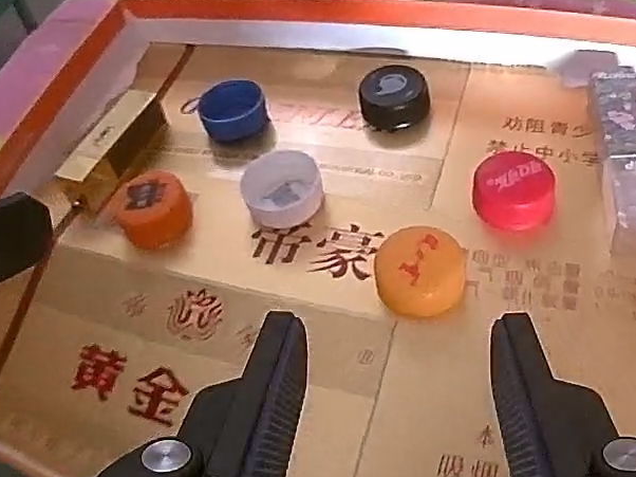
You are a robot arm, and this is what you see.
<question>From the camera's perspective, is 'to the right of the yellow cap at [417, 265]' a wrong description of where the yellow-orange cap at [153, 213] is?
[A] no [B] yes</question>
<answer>[B]</answer>
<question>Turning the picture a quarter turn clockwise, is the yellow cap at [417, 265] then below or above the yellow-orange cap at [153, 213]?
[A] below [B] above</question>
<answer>[A]</answer>
